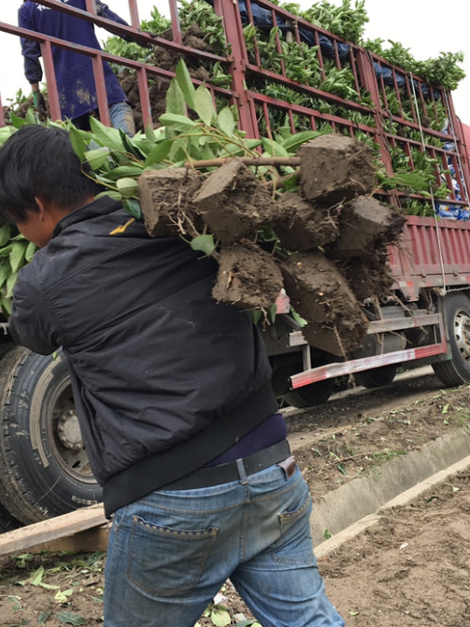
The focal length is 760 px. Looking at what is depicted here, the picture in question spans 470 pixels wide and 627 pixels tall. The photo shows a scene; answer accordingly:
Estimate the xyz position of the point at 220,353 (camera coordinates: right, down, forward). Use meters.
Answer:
(-0.03, 0.09, 1.81)

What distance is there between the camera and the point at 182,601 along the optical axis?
5.98 feet

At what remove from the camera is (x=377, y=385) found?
10936mm

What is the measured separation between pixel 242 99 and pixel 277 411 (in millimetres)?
4945

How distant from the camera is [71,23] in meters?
5.05

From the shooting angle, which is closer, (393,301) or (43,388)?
(393,301)

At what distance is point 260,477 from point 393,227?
0.73 m

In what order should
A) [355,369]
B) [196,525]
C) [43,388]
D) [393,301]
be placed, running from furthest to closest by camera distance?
1. [355,369]
2. [43,388]
3. [393,301]
4. [196,525]

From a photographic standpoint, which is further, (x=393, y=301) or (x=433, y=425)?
(x=433, y=425)

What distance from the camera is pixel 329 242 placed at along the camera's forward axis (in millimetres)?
2032

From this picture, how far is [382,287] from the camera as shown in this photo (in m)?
2.11

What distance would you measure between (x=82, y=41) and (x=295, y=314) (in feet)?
12.2

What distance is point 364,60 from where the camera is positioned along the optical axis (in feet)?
27.7

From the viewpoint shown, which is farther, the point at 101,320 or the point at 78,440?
the point at 78,440

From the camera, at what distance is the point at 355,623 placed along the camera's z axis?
3.45 metres

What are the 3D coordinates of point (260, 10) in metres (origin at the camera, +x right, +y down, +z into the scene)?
(0.23, -2.83, 7.15)

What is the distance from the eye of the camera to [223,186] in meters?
1.67

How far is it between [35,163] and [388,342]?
6.89 meters

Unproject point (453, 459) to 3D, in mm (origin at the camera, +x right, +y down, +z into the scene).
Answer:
(1842, 1228, 6457)

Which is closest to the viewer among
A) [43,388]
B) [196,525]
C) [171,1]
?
[196,525]

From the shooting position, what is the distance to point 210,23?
6.64 meters

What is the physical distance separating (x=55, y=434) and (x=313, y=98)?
4.47 m

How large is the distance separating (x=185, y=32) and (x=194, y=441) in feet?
18.0
